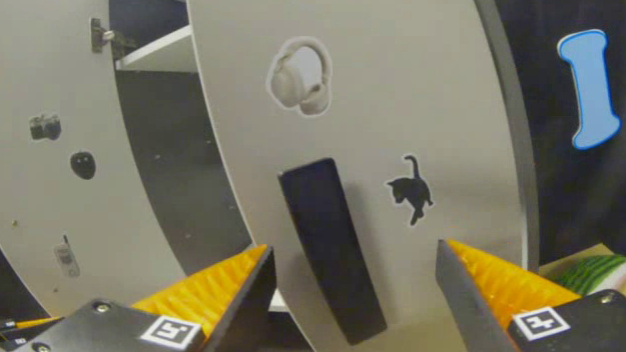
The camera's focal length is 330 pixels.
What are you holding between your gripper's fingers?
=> Nothing
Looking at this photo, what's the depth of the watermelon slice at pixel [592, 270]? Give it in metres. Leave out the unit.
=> 0.427
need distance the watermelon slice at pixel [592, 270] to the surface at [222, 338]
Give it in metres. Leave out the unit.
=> 0.677
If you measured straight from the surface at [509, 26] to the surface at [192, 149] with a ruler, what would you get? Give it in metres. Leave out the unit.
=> 0.669
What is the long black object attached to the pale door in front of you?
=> A door handle
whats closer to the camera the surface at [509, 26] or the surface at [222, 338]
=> surface at [222, 338]
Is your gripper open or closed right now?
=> Open
